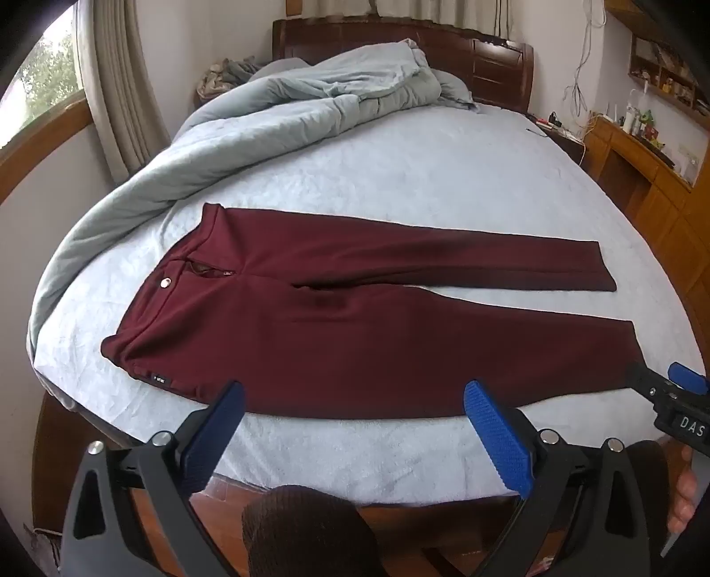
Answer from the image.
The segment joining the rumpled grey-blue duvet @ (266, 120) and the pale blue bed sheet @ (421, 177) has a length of 52 cm.
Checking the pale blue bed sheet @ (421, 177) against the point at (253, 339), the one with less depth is the point at (253, 339).
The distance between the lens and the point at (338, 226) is 49 cm.
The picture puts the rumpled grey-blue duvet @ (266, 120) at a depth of 69 cm.
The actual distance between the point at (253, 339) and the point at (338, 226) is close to 27 cm.
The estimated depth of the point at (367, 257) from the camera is 44 cm.
